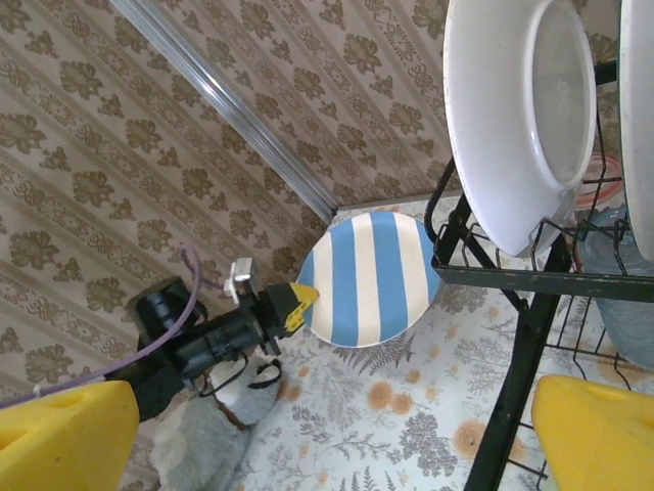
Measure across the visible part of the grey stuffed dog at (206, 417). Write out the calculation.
Physical span ≈ 12.6 cm
Endpoints: (181, 404), (248, 441)
Span in pixels = sqrt((248 - 181)^2 + (441 - 404)^2) = 77 px
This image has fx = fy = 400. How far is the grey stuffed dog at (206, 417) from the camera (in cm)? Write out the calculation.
Distance = focal length * physical span / span in pixels = 400 * 12.6 / 77 = 65.5 cm
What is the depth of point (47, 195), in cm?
67.6
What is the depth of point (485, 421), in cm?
44.3
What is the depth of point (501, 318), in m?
0.512
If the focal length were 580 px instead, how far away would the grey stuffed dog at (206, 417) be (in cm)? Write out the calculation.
Distance = focal length * physical span / span in pixels = 580 * 12.6 / 77 = 94.9 cm
